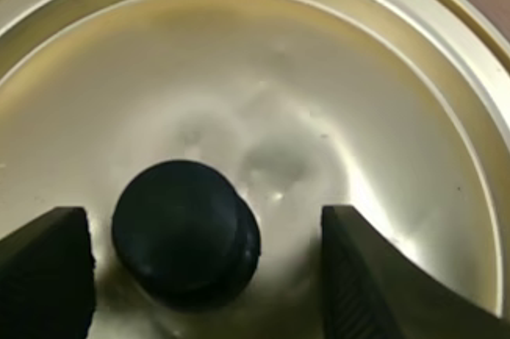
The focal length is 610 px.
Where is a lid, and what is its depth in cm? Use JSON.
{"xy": [262, 46], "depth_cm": 15.1}
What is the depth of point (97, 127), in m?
0.146
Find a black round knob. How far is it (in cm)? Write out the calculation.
Position in the image: (185, 233)
Opposite edges: (136, 176), (236, 294)
Apparent size = sqrt((236 - 136)^2 + (294 - 176)^2) = 155 px
True size ≈ 3.1 cm
Depth = focal length * true size / apparent size = 610 * 3.1 / 155 = 12.2 cm
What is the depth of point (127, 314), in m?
0.130
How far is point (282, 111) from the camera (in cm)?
14.5
